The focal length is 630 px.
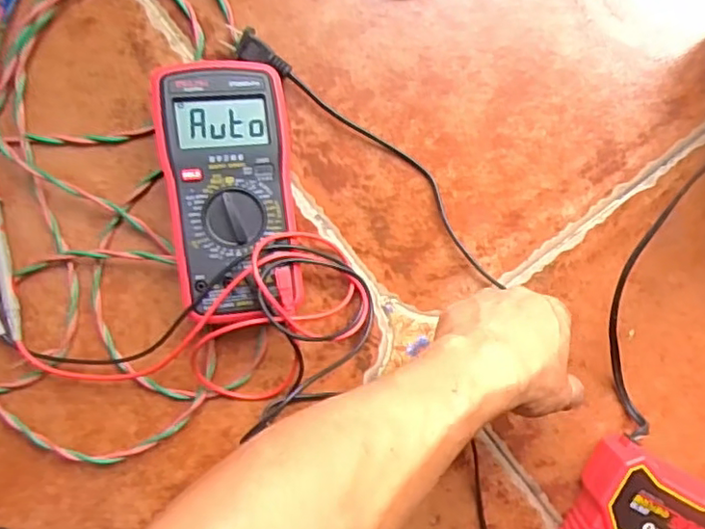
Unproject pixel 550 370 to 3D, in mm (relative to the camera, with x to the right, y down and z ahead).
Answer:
(111, 59, 342)

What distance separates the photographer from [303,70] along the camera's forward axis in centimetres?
50.6

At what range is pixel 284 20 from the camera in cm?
51.0

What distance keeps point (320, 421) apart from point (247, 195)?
9.90 inches

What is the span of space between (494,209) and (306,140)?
0.514ft

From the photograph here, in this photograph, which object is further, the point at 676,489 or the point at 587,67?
the point at 587,67

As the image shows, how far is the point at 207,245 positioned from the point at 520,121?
0.836 ft

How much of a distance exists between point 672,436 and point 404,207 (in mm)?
283

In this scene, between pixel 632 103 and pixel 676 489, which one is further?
pixel 632 103

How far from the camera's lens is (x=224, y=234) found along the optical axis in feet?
1.557

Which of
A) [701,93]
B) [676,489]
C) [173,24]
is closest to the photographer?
[676,489]

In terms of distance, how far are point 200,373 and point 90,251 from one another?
0.127 meters

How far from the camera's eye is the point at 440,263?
498 millimetres

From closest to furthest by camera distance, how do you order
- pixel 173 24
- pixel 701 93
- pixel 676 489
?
pixel 676 489 → pixel 701 93 → pixel 173 24

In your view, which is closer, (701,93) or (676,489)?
(676,489)

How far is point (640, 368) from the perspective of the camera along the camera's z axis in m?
0.475

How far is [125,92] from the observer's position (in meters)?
0.520

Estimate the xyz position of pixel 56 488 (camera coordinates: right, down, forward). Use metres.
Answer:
(-0.227, 0.175, 0.526)

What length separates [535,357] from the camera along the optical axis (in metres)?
0.333

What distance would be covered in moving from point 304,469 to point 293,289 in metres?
0.244

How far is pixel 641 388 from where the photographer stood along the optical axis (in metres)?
0.475

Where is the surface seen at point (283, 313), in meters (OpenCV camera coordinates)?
(-0.047, 0.035, 0.459)

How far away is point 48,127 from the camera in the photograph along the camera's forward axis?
52.4 centimetres
